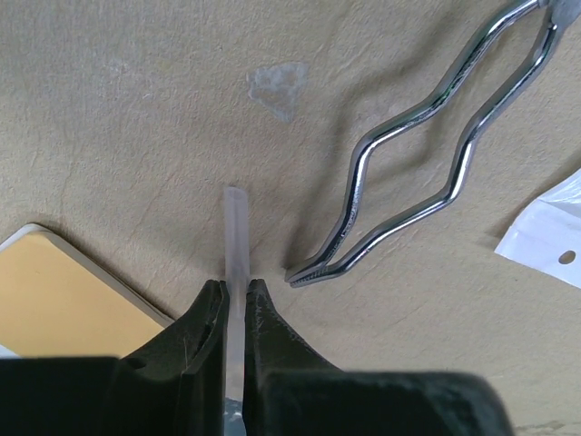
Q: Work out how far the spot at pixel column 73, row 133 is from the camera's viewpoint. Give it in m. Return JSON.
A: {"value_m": 0.115}
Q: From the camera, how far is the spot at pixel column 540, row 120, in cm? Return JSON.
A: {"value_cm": 11.8}
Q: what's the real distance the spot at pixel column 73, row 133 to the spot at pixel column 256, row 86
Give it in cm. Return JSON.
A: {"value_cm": 5.9}
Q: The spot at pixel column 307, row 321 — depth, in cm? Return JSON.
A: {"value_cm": 17.5}
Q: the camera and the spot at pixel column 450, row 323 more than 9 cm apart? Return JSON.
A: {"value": true}
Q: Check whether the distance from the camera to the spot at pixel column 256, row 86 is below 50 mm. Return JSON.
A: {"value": false}
